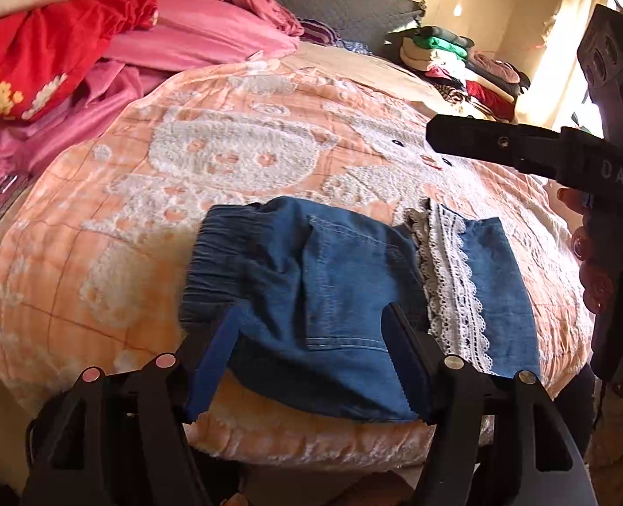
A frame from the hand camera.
The image puts the spot at pixel <96, 287> at a depth of 6.2 inches.
The z-distance from the camera to the spot at pixel <238, 178> is 11.2 inches.
The range offset of the spot at pixel <101, 132> beyond the spot at pixel <258, 233> is 3.9 inches.
In terms of distance to the camera, between the spot at pixel <181, 59> and the spot at pixel <353, 338> the larger belongs to the spot at pixel <181, 59>.
The depth of the spot at pixel <456, 233> is 10.3 inches.
Measured point to point, the spot at pixel <456, 233> and the spot at pixel <238, 178> are 9.6 inches apart.
